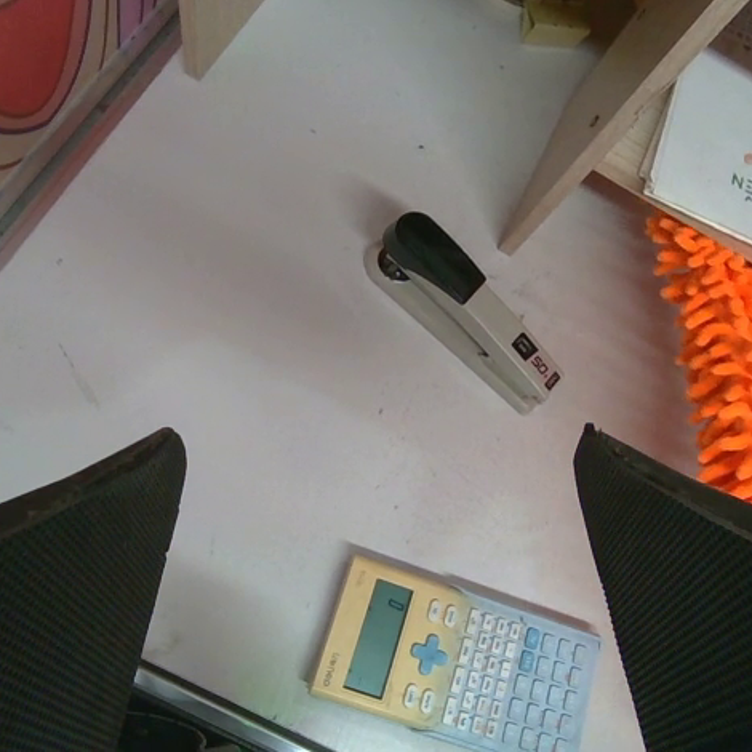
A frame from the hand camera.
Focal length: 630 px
### Test item: indicate whether the shelf leg at x=682, y=16 is located left or right of the gripper.
a. left
b. right
b.

### How far left/right must the TCP travel to sit in line with the calculator?
a. 0.05m to the right
b. 0.05m to the left
a.

### Does the TCP fall short of the shelf leg at x=682, y=16 after 0.5m along its heading?
a. No
b. Yes
a.

